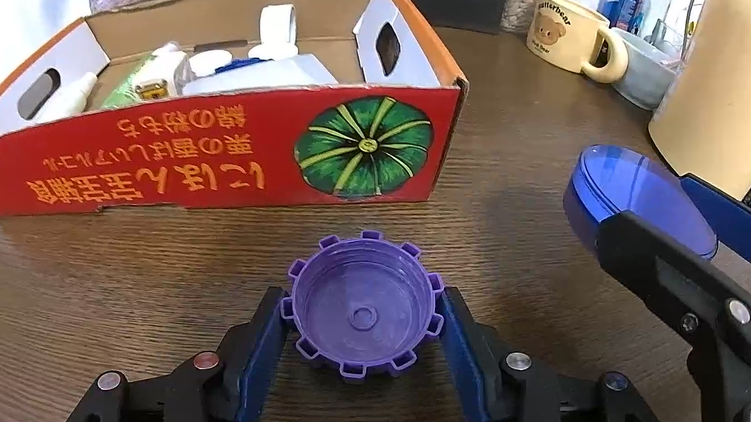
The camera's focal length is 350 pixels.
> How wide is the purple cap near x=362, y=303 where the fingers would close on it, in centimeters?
roughly 5.1 cm
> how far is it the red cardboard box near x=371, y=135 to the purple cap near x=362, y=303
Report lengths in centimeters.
roughly 6.7 cm
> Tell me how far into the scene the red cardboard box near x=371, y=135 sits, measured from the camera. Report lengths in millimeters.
roughly 142 mm
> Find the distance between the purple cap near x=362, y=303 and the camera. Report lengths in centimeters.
roughly 12.3 cm
